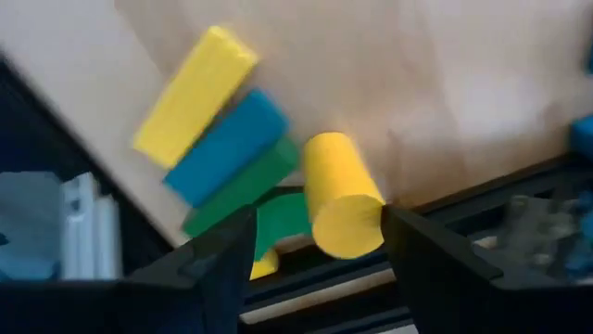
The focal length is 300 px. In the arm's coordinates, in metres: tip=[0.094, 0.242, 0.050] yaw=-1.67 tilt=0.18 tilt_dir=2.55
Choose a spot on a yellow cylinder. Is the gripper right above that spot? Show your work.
Yellow cylinder: at (343, 196)
Spot straight below the gripper: (325, 217)
Error right in the picture: about 0.006 m
Error up in the picture: about 0.014 m
Picture right, in the arm's axes = (cos(yaw), sin(yaw)) = (cos(-1.67), sin(-1.67)) = (-0.099, -0.995)
Picture up, in the arm's axes = (-sin(yaw), cos(yaw)) = (0.995, -0.099)
Move = error right * picture right + error up * picture up = 0.006 * (-0.099, -0.995) + 0.014 * (0.995, -0.099) = (0.013, -0.007) m
New position = tip + move = (0.094, 0.242) + (0.013, -0.007) = (0.107, 0.235) m
Distance to move = sqrt(0.013^2 + (-0.007)^2) = 0.015 m
Lined up (within 0.02 m)? 0.015 < 0.02, so yes
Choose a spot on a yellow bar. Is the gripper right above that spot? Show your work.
Yellow bar: at (195, 96)
Spot straight below the gripper: (325, 217)
Error right in the picture: about -0.056 m
Error up in the picture: about 0.034 m
Picture right, in the arm's axes = (cos(yaw), sin(yaw)) = (cos(-1.67), sin(-1.67)) = (-0.099, -0.995)
Picture up, in the arm's axes = (-sin(yaw), cos(yaw)) = (0.995, -0.099)
Move = error right * picture right + error up * picture up = -0.056 * (-0.099, -0.995) + 0.034 * (0.995, -0.099) = (0.039, 0.052) m
New position = tip + move = (0.094, 0.242) + (0.039, 0.052) = (0.133, 0.294) m
Distance to move = sqrt(0.039^2 + 0.052^2) = 0.065 m
Lined up (within 0.02 m)? 0.065 >= 0.02, so no
